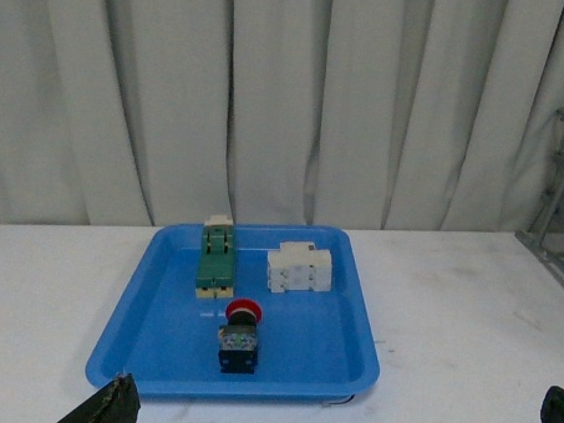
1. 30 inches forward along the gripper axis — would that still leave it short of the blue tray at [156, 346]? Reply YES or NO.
NO.
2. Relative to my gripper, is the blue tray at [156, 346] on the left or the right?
left
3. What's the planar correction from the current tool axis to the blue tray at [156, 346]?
Left: 5.6 inches, then down: 9.8 inches.
